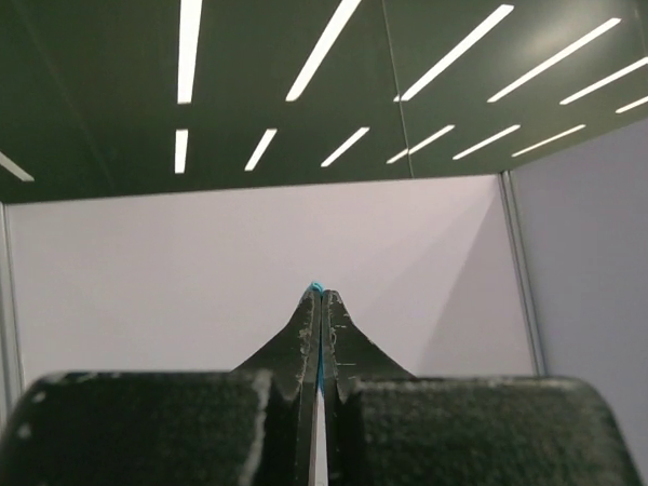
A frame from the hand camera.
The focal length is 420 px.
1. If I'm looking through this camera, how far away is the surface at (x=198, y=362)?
0.90m
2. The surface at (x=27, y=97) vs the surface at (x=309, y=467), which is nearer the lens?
The surface at (x=309, y=467)
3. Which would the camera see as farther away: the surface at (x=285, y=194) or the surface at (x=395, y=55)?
The surface at (x=395, y=55)
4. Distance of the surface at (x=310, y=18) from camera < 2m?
Yes
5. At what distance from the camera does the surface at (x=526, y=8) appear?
1.27m
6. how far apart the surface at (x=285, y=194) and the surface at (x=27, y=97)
1.02m
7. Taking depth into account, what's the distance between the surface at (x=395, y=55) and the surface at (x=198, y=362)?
1.13m
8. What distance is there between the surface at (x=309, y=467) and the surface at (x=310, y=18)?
1.35m
